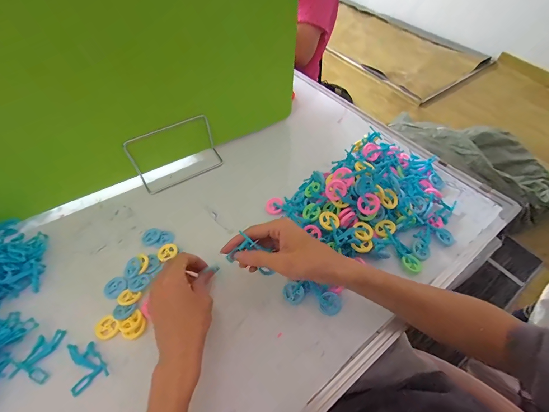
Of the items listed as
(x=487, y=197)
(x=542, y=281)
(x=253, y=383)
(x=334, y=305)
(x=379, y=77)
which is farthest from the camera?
(x=379, y=77)

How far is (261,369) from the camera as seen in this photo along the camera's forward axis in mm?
342

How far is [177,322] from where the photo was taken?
30.0 cm

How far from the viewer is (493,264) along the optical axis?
37.58 inches

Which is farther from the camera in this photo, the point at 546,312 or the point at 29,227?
the point at 29,227

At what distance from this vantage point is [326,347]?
355 millimetres

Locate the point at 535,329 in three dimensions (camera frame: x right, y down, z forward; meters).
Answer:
(0.283, 0.134, 0.301)

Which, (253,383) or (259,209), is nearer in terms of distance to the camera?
(253,383)

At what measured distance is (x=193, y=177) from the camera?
51.9 cm

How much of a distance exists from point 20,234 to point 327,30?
859 mm

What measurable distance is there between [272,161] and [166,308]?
329 millimetres

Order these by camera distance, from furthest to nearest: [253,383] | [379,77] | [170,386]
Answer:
[379,77] > [253,383] > [170,386]

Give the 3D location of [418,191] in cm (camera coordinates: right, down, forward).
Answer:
(23.6, -2.4, 45.2)

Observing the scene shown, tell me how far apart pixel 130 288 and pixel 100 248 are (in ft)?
0.34

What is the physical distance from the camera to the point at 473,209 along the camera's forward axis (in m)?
0.47

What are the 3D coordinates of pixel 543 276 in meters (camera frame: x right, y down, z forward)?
(0.943, 0.248, 0.972)

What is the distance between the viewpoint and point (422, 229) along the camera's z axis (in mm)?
430

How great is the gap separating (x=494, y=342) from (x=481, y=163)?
86.7 centimetres

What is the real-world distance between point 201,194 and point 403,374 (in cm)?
43.0

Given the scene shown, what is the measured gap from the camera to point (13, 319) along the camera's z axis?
363mm

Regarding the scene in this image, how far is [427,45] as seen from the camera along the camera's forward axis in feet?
5.54

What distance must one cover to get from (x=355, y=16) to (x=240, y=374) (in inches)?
86.18

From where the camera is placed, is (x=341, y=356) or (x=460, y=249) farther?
(x=460, y=249)
